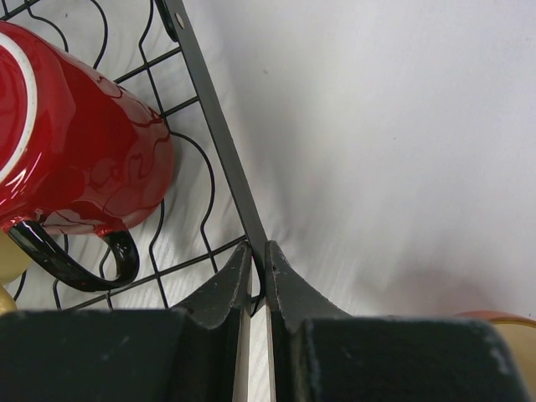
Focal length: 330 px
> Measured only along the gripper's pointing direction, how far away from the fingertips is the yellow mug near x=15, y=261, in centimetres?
2.5 centimetres
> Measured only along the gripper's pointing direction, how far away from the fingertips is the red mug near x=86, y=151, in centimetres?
2.4 centimetres
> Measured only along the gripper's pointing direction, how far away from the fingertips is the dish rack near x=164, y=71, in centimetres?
14.2 centimetres
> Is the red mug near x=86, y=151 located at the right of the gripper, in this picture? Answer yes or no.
no
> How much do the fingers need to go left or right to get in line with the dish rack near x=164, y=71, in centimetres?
left 7.0 centimetres
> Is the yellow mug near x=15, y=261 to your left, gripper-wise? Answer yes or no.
yes
